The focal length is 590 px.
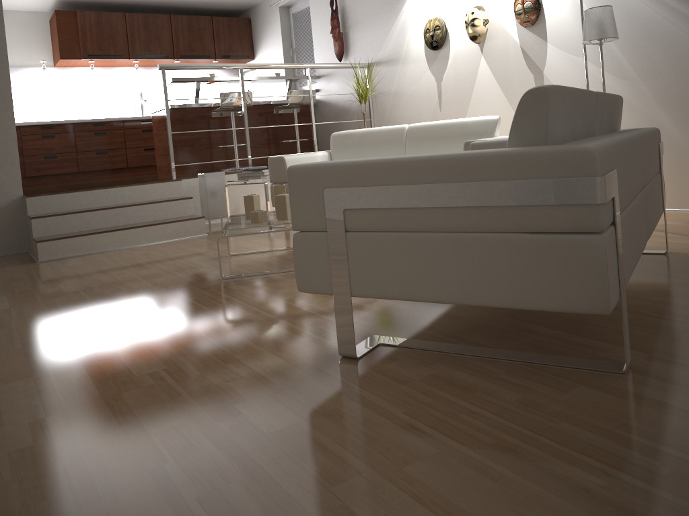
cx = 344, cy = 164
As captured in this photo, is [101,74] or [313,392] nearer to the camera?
[313,392]

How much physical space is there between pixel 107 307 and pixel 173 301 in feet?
0.96

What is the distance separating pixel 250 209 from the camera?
330cm

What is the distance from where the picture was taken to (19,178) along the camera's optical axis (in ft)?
15.4

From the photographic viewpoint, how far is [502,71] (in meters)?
4.96

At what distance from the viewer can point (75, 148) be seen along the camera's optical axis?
7629 millimetres

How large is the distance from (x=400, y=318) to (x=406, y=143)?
8.72 ft

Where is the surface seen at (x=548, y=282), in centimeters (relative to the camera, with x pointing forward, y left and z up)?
(140, -48, -28)

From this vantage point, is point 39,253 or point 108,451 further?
point 39,253

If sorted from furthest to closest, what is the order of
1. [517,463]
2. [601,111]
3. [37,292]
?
[37,292], [601,111], [517,463]

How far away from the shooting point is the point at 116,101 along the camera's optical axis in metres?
8.52

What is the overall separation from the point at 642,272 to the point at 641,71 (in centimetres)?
205

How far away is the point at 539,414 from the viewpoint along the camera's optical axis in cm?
129

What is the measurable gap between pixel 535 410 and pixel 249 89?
837cm

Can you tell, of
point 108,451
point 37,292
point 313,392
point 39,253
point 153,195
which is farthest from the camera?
point 153,195

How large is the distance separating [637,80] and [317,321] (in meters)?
3.02

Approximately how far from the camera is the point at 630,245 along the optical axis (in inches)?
65.5

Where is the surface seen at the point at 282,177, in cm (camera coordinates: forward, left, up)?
(449, 47, -10)

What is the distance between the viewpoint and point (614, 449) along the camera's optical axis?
44.3 inches

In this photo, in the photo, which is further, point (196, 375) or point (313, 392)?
point (196, 375)

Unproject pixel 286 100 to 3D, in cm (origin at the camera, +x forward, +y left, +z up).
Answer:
(739, 72, 80)

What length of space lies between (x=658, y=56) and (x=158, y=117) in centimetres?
520

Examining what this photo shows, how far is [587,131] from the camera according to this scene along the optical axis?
2.01m
